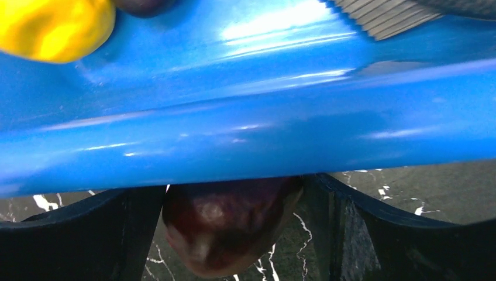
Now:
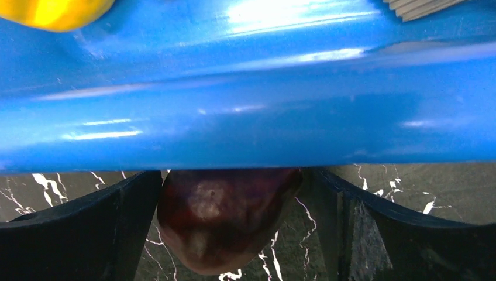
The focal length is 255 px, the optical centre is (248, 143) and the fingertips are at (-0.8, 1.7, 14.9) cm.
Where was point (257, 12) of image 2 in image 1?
[243, 37]
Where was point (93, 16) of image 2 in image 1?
[92, 47]
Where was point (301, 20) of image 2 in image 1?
[284, 42]
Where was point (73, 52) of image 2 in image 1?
[74, 81]
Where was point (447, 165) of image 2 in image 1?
[431, 170]
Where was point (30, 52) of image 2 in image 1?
[34, 83]
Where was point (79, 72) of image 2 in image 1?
[80, 100]
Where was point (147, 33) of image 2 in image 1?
[142, 59]
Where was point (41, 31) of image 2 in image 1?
[45, 63]
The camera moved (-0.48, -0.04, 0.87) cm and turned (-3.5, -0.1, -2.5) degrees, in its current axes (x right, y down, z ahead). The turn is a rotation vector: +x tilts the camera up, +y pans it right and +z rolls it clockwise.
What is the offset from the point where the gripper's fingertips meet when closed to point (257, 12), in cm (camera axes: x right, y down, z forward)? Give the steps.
Same point in image 1: (243, 37)
Lens distortion: small
Without the rotation = (243, 37) rotated by (3.5, 0.1, 2.5) degrees = (248, 18)
Shift in x = 248 - 257 = -9 px, too small to triangulate
Depth ≈ 14.8 cm
Right of the camera = (x - centre x) · depth / focal length = (257 - 248) · 14.8 / 255 = 0.5 cm
Down from the camera = (y - centre y) · depth / focal length = (12 - 143) · 14.8 / 255 = -7.6 cm
From the fingertips = (right, down, depth) - fingertips = (0.5, -7.6, 14.8) - (-0.8, 1.7, 14.9) = (1.3, -9.3, -0.1) cm
Between the fingers? no
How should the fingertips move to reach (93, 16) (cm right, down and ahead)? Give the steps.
Same point in image 1: (92, 47)
Lens distortion: small
Without the rotation = (92, 47) rotated by (3.5, 0.1, 2.5) degrees = (93, 22)
Shift in y = 22 - 16 = 6 px, too small to triangulate
Depth ≈ 13.4 cm
Right of the camera ≈ -8.3 cm
Down from the camera ≈ -6.8 cm
From the fingertips = (right, down, depth) - fingertips = (-8.3, -6.8, 13.4) - (-0.8, 1.7, 14.9) = (-7.5, -8.5, -1.5) cm
Between the fingers? no
